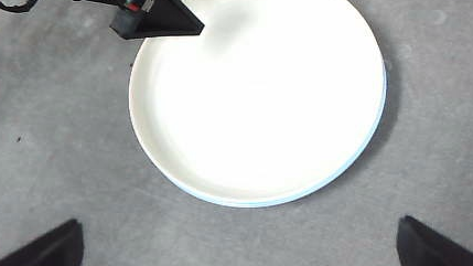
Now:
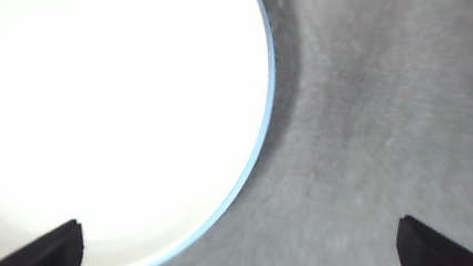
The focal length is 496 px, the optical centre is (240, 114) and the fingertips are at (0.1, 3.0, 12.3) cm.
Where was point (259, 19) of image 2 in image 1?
[379, 66]
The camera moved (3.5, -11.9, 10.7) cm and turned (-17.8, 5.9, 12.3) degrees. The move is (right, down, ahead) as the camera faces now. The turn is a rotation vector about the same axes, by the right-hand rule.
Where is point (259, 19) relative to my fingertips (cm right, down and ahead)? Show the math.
In image 1: (379, 66)
Lens distortion: small
Without the rotation = (379, 66) rotated by (17.8, -5.9, -12.3) degrees = (304, -122)
Disparity in y = -122 − 19 = -141 px
Pixels from centre = -122 − 114 = -236 px
Depth = (focal length × move down − pixels from centre × move ahead) ÷ disparity = (496 × (-11.9) − (-236) × 10.7) ÷ (-141) = (-5902.4 − (-2525.2)) ÷ (-141) = -3377.2 ÷ (-141) = 24.0 cm
Right of the camera = (x − centre x) × depth ÷ focal length = (259 − 240) × 24.0 ÷ 496 = 0.9 cm
Down from the camera = (y − centre y) × depth ÷ focal length = (19 − 114) × 24.0 ÷ 496 = -4.6 cm
From the fingertips = (right, down, depth) − fingertips = (0.9, -4.6, 24.0) − (0.1, 3.0, 12.3) = (0.8, -7.6, 11.7) cm
If I closed now, would that point be between the fingertips? no
